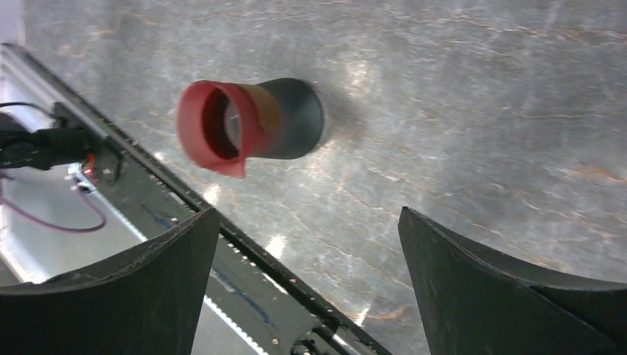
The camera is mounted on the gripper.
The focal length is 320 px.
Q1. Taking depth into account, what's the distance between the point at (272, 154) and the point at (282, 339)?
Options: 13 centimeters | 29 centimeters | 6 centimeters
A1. 29 centimeters

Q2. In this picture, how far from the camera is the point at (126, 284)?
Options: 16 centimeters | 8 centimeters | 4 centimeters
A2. 8 centimeters

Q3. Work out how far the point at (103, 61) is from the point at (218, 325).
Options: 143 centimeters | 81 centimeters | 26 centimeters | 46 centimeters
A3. 46 centimeters

